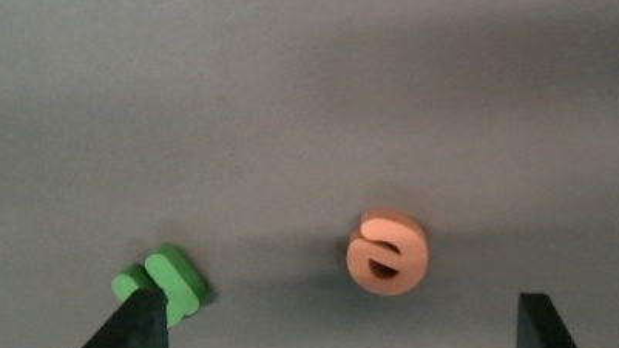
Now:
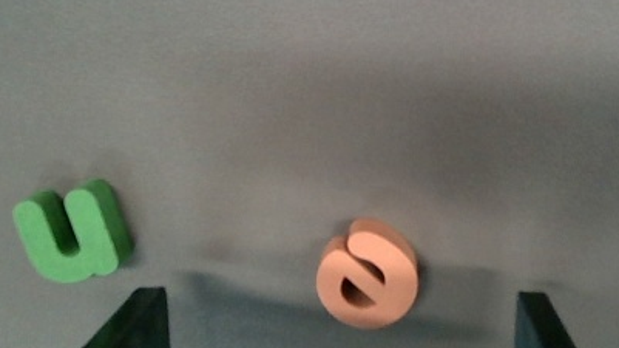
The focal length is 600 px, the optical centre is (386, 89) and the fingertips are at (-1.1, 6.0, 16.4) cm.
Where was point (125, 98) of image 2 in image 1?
[164, 176]
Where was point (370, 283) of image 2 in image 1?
[390, 258]
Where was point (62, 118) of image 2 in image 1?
[124, 206]
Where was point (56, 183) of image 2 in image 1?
[136, 256]
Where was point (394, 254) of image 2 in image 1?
[400, 230]
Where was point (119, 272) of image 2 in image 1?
[202, 309]
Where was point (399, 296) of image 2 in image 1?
[414, 263]
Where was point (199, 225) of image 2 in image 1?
[251, 253]
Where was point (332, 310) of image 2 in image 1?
[366, 286]
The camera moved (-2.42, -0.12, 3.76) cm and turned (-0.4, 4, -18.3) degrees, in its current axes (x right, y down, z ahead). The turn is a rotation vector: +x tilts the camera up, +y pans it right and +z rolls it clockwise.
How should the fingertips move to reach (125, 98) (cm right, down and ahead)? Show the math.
Match in image 1: (164, 176)
Lens distortion: small
Without the rotation = (164, 176) rotated by (0.4, -4, 18.3) degrees = (100, 91)
Shift in x = 100 - 125 = -25 px
Pixels from centre = 100 - 386 = -286 px
Depth = (focal length * move right - pixels from centre * move ahead) / shift = (600 * (-2.42) - (-286) * 3.76) / (-25) = (-1452 - (-1075.36)) / (-25) = -376.64 / (-25) = 15.1 cm
Right of the camera = (x - centre x) * depth / focal length = (125 - 386) * 15.1 / 600 = -6.6 cm
Down from the camera = (y - centre y) * depth / focal length = (98 - 89) * 15.1 / 600 = 0.2 cm
Offset = (right, down, depth) - fingertips = (-6.6, 0.2, 15.1) - (-1.1, 6.0, 16.4) = (-5.5, -5.8, -1.3) cm
If I closed now, would that point be between the fingertips? no
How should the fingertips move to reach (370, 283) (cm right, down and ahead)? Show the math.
Match in image 1: (390, 258)
Lens distortion: small
Without the rotation = (390, 258) rotated by (0.4, -4, 18.3) degrees = (296, 240)
Shift in x = 296 - 370 = -74 px
Pixels from centre = 296 - 386 = -90 px
Depth = (focal length * move right - pixels from centre * move ahead) / shift = (600 * (-2.42) - (-90) * 3.76) / (-74) = (-1452 - (-338.4)) / (-74) = -1113.6 / (-74) = 15.0 cm
Right of the camera = (x - centre x) * depth / focal length = (370 - 386) * 15.0 / 600 = -0.4 cm
Down from the camera = (y - centre y) * depth / focal length = (283 - 89) * 15.0 / 600 = 4.8 cm
Offset = (right, down, depth) - fingertips = (-0.4, 4.8, 15.0) - (-1.1, 6.0, 16.4) = (0.7, -1.2, -1.4) cm
If I closed now, would that point be between the fingertips? maybe
